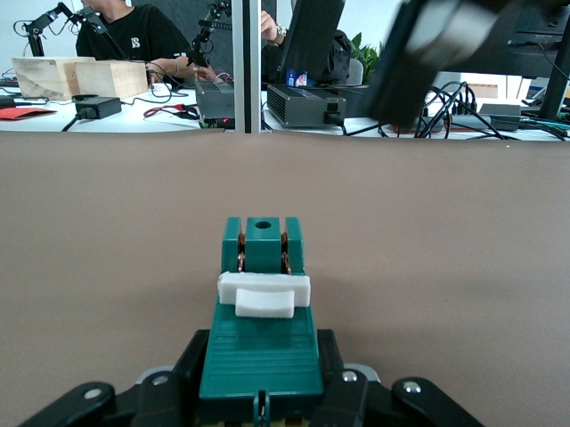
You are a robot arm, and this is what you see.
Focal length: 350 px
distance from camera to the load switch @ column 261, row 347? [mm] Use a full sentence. The estimated depth of the load switch @ column 261, row 347 from the camera is 130 millimeters.
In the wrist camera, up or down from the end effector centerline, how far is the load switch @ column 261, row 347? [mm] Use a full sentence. In the gripper's frame, the load switch @ column 261, row 347 sits relative to its pointing line, up or down, at 16 millimeters up.
